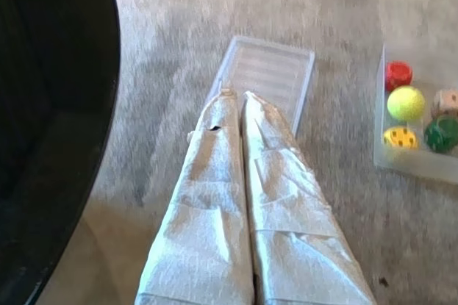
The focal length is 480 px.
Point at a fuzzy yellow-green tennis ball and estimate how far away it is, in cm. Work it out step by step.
Pixel: (406, 100)
Edges: (387, 103), (425, 103)
Span in the image = 425 - 387 = 38 px
True span ≈ 6.9 cm
Depth = focal length · true span / span in the image = 480 · 6.9 / 38 = 87.2 cm
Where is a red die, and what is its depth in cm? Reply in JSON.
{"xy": [396, 68], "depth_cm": 95.5}
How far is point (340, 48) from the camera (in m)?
1.07
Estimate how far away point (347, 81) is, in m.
1.01
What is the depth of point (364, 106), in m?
0.96
